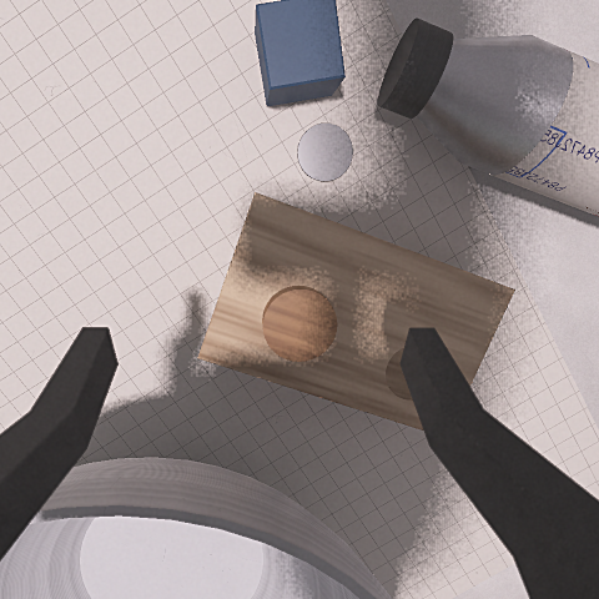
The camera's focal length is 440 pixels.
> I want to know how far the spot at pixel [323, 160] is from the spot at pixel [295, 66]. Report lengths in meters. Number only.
0.04
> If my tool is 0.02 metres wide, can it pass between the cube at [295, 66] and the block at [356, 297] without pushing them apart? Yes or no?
Yes.
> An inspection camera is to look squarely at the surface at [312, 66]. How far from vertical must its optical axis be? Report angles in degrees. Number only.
0
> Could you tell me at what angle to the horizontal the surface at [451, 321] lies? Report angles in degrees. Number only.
0
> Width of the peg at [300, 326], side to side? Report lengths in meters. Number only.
0.03
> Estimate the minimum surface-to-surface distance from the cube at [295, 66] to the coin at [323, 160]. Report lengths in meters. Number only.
0.01
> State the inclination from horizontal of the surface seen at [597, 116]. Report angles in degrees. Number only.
2
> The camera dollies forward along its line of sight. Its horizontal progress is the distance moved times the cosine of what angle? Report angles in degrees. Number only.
77
